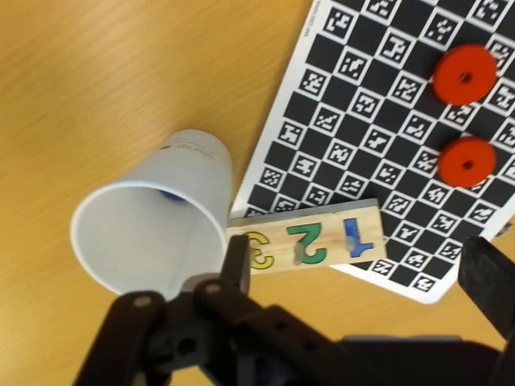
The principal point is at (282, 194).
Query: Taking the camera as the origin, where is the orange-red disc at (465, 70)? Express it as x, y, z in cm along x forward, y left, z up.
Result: (24.3, -11.3, 7.7)
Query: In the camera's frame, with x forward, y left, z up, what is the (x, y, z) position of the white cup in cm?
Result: (27.9, 9.5, -2.8)
